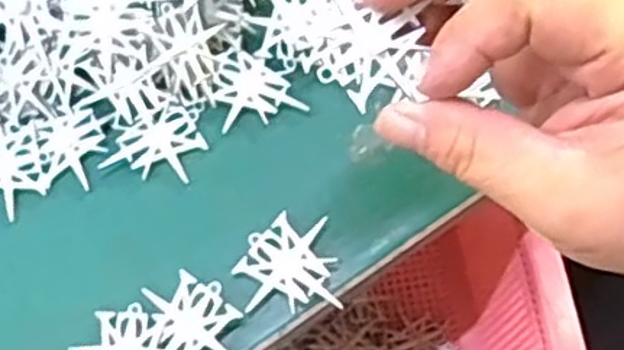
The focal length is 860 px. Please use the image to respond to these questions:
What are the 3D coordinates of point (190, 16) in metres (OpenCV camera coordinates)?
(-0.046, -0.059, 0.319)

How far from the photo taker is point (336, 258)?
310mm

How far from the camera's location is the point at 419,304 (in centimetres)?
44.5

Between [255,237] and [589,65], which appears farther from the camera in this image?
[255,237]

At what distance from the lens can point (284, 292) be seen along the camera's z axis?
0.995 ft

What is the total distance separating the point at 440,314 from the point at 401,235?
0.144 m

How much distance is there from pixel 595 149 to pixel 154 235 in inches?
6.47

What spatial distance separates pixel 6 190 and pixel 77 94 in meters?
0.045

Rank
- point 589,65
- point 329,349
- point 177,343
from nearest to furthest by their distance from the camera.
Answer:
1. point 589,65
2. point 177,343
3. point 329,349

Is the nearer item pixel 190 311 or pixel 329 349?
pixel 190 311

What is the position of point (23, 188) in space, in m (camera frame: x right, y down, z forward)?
(-0.110, 0.005, 0.324)

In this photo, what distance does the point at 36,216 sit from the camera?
323 millimetres

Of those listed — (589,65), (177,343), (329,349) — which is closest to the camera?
(589,65)

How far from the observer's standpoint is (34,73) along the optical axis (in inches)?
12.71

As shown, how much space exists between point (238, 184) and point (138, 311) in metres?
0.060

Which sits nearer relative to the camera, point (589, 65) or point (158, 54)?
point (589, 65)

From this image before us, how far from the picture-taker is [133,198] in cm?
32.2

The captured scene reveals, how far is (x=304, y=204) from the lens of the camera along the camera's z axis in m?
0.318

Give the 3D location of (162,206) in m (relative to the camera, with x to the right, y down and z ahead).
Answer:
(-0.056, 0.012, 0.320)

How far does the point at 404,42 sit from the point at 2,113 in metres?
0.171

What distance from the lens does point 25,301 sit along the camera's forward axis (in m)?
0.313

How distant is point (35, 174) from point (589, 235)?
0.205 metres

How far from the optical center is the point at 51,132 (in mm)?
329
